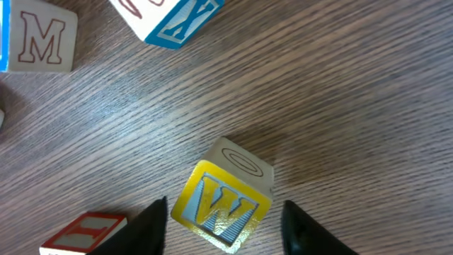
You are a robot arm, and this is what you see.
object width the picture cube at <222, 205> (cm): 3.0
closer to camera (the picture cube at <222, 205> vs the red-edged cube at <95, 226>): picture cube
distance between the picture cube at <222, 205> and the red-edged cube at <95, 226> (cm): 8.6
